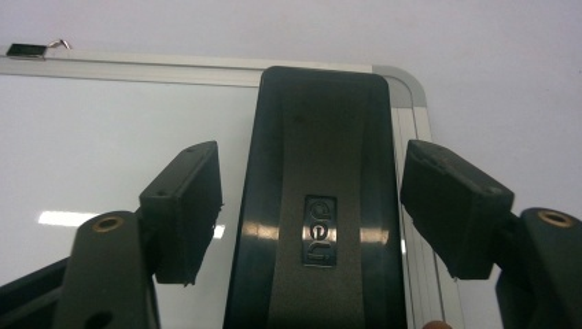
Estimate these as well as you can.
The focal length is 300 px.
Find the depth of the black eraser at 320,206.
Answer:
Around 9.4 centimeters.
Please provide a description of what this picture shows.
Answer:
Two dark gripper fingers are positioned on either side of a black eraser, which lies over the edge of a framed whiteboard against a pale background.
what is distance between the black eraser at 320,206 and the surface at 162,229
Answer:
Around 4.6 centimeters.
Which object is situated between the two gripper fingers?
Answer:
A black whiteboard eraser
Along the viewing direction, how far away is the surface at 406,18?
Answer:
Around 18.8 centimeters.
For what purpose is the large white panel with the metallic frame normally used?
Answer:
Writing and drawing with markers
Check: the surface at 317,54 nearer than 10 centimeters to camera?
Answer:
No.
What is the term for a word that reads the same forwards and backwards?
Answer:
Such a word is called a palindrome.
